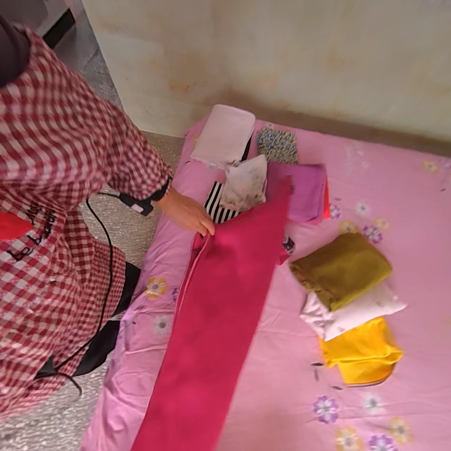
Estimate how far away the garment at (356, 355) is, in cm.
62.8
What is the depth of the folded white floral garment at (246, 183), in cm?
79.1
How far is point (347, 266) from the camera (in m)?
0.685
